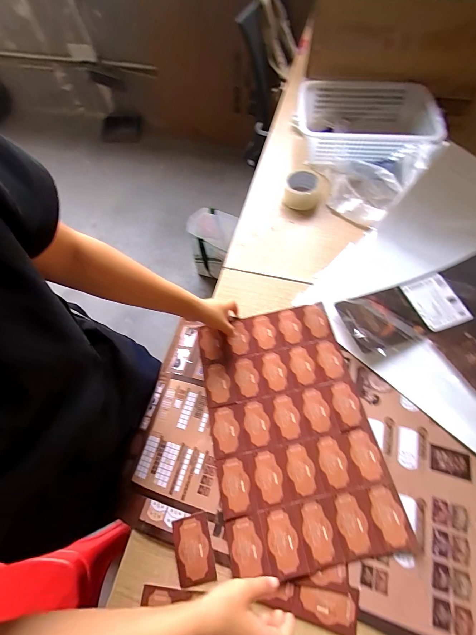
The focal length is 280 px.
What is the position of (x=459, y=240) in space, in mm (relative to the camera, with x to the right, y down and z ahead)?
(476, -165, 605)

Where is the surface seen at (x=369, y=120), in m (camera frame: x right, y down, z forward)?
(0.402, -0.601, 0.857)

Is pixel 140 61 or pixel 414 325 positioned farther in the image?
pixel 140 61

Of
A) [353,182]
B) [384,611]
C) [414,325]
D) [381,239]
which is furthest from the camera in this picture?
[353,182]

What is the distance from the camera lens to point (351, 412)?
1.639 ft

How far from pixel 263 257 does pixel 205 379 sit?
0.316 m

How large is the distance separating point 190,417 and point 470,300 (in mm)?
609

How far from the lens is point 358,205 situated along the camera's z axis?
697 millimetres

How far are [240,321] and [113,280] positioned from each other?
0.284 m

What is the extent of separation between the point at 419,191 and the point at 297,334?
16.43 inches

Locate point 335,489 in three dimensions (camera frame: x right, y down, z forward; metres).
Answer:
(0.157, 0.275, 0.452)

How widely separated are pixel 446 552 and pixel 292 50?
1.593m

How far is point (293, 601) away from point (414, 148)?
3.081 feet

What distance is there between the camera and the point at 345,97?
83.5cm

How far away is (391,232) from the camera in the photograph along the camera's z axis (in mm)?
653

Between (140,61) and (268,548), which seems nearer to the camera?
(268,548)

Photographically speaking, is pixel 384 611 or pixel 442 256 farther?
pixel 442 256

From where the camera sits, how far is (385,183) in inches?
27.16

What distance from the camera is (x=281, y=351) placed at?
1.842 ft

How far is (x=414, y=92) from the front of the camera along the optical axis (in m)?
0.786

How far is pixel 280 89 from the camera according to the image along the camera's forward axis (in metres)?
1.083

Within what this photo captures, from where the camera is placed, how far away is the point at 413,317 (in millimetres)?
572

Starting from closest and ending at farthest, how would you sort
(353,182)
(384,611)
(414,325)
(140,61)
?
(384,611), (414,325), (353,182), (140,61)
